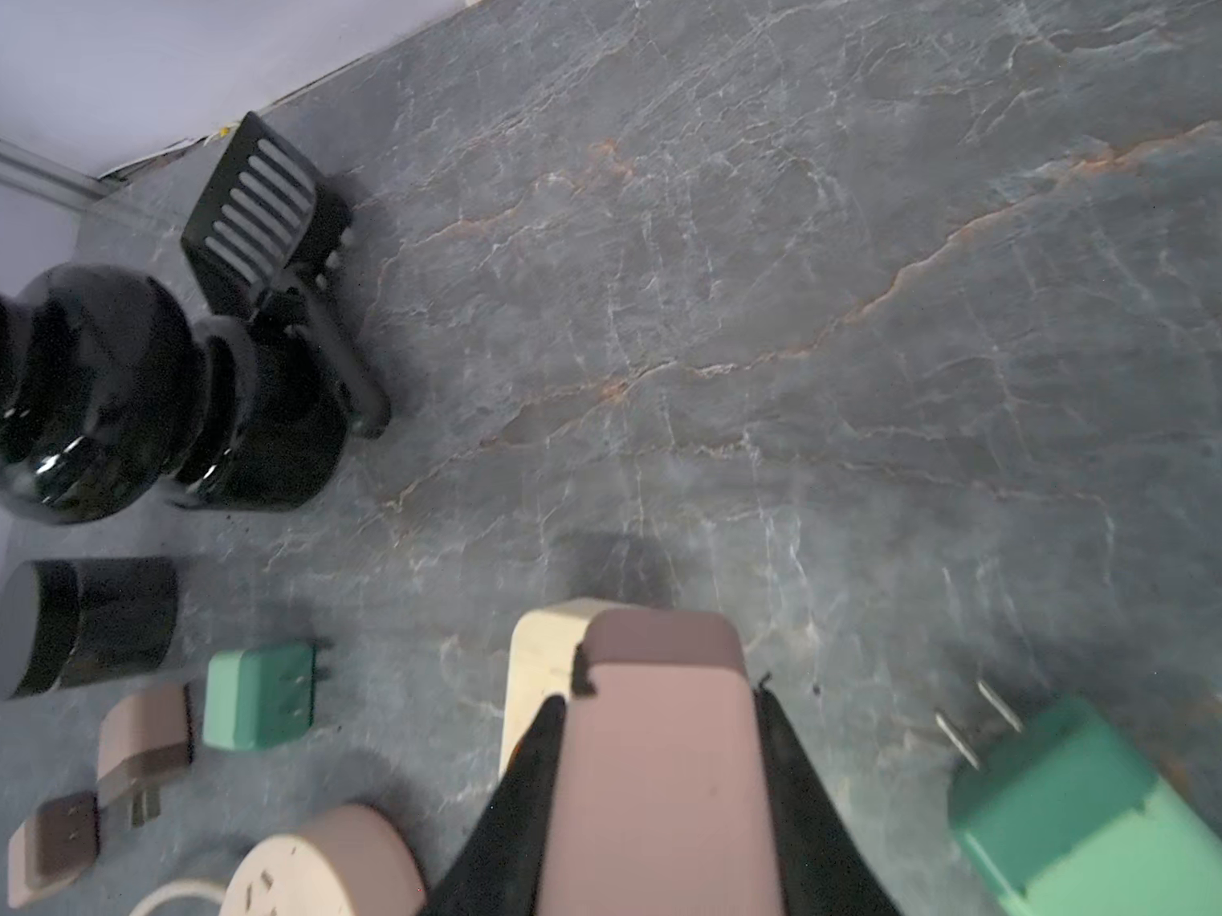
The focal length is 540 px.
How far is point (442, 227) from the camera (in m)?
0.277
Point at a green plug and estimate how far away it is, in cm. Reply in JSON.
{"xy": [258, 712], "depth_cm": 24.3}
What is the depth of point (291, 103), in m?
0.373
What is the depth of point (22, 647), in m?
0.286
